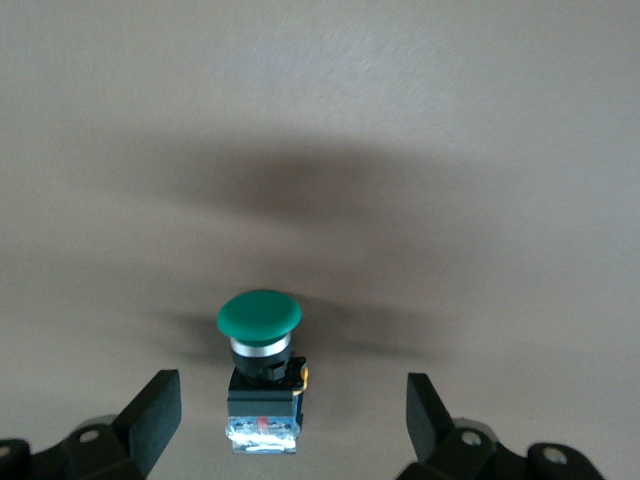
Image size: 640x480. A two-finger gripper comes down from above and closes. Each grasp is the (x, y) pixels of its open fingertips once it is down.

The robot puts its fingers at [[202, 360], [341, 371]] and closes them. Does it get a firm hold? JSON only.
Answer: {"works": true}

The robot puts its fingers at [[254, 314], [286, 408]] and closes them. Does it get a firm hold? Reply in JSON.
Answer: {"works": false, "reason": "too_narrow"}

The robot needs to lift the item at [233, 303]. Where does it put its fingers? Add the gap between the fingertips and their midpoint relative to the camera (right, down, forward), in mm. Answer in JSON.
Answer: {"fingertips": [[216, 362], [327, 364]], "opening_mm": 59, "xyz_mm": [-27, 65, 205]}

